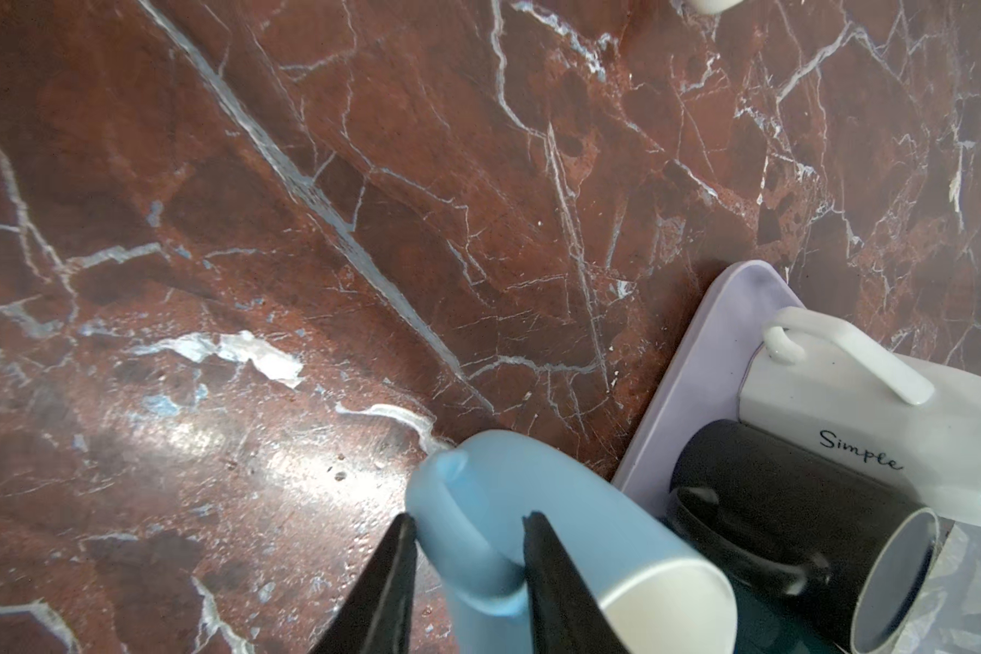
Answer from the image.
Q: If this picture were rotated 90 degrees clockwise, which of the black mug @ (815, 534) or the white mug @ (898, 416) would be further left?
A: the black mug
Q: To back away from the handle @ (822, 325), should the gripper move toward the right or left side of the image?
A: left
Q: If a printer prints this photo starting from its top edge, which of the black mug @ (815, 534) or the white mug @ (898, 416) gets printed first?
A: the white mug
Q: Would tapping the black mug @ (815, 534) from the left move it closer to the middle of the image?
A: no
